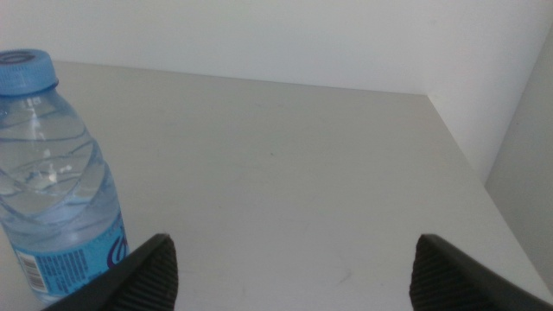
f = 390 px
gripper-frame in-plane fingertip move to the label	left by 0.132 metres, down by 0.069 metres
the bottle horizontal side vs hand	left
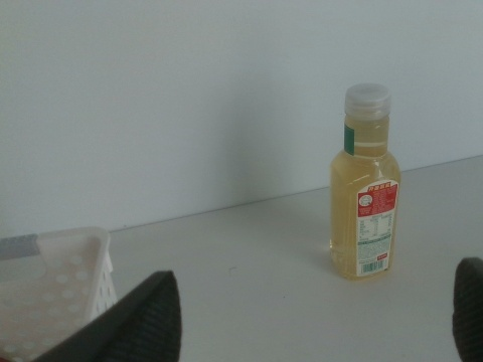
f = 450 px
the yellow-liquid bottle horizontal side vs hand	right
